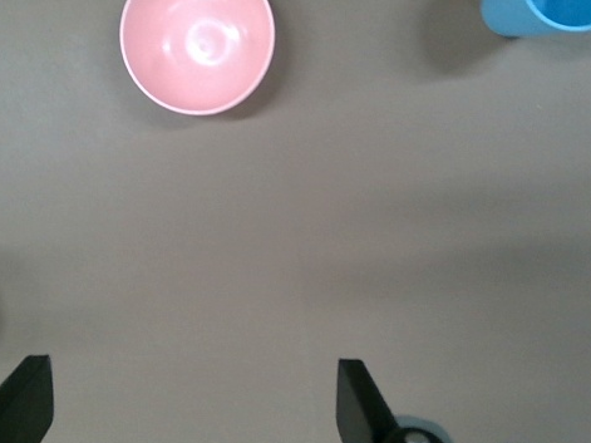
offset to the bowl at 196,26, gripper frame (centimetres; count right and up and forward as positive): [-2.0, 18.2, 32.3]
